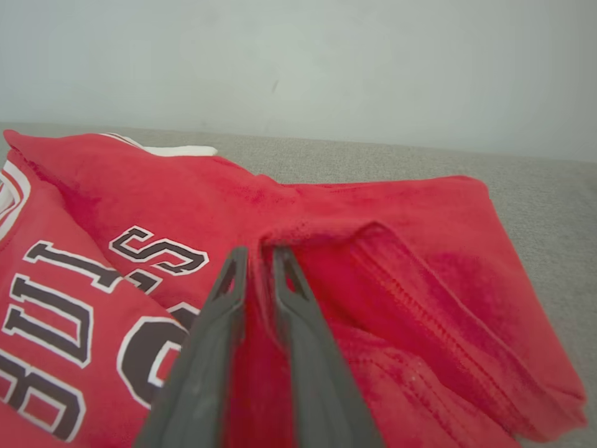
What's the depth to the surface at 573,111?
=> 39.1 centimeters
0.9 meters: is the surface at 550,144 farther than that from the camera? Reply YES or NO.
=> NO
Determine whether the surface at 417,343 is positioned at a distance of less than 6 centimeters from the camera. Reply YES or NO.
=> NO
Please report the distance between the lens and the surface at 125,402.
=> 10.2 centimeters
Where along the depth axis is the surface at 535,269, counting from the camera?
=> 18.6 centimeters
